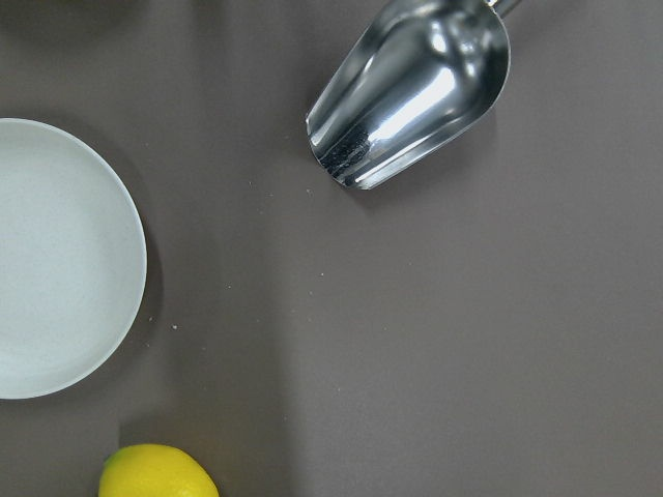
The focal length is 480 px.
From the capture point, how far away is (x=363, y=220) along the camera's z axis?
356 mm

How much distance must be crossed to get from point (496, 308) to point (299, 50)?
0.24 metres

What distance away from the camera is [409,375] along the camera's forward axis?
0.36 meters

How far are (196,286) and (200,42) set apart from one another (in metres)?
0.18

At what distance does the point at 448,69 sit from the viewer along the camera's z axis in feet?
1.06

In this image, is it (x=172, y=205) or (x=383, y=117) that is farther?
(x=172, y=205)

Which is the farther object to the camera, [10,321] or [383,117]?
[10,321]

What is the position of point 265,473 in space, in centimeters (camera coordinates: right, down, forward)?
(-5.1, 17.2, 36.3)

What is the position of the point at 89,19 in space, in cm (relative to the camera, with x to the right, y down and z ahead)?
(-18.4, -17.2, 36.1)

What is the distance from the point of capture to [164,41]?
14.13 inches

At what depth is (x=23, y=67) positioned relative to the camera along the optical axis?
0.36m

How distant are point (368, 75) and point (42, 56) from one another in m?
0.25

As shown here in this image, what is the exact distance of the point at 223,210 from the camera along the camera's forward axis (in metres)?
0.36

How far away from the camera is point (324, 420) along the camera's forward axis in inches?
14.20

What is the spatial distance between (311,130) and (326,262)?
3.80 inches

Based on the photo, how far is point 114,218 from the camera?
1.175 feet

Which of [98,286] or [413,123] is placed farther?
[98,286]
